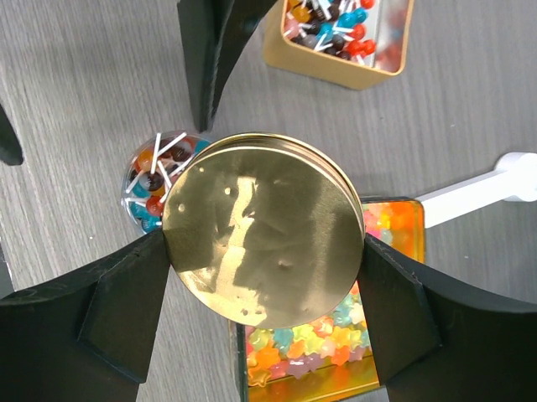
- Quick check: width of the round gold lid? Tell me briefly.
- Around 78 millimetres, I'd say.
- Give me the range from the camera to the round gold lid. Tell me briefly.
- About 125 millimetres from the camera.
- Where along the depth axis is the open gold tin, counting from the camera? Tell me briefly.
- The camera is 290 millimetres from the open gold tin.
